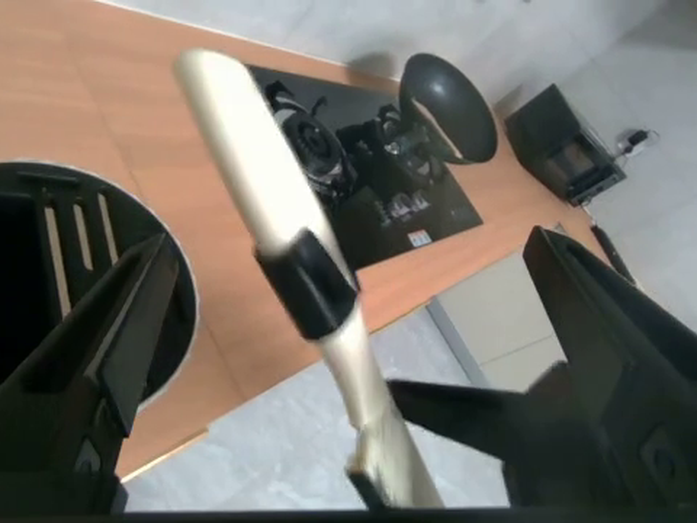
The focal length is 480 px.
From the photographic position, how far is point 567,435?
0.605 feet

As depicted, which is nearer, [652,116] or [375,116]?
[375,116]

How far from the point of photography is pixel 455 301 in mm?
2144

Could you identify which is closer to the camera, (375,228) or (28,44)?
(28,44)

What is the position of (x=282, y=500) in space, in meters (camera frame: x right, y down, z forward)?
(-0.194, 0.696, 1.348)

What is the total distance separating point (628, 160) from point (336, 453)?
5.432 feet

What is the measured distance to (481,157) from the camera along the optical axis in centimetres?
107.2

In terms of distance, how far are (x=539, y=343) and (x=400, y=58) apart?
4.429 feet

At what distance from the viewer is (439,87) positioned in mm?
1130

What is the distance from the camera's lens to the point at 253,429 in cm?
138.4

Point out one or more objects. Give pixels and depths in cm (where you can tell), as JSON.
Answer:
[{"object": "utensil", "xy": [249, 131]}, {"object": "holder", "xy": [29, 179], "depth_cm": 22.1}]

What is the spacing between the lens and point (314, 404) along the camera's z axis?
1.599 meters

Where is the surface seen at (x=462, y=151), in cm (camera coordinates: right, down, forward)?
(25.7, -25.0, 109.3)

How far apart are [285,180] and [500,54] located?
1.589 metres

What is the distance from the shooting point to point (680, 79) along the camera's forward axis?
1.904m

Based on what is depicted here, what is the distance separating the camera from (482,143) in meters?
1.107

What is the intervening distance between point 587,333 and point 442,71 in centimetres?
113.1

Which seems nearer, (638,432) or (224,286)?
(638,432)
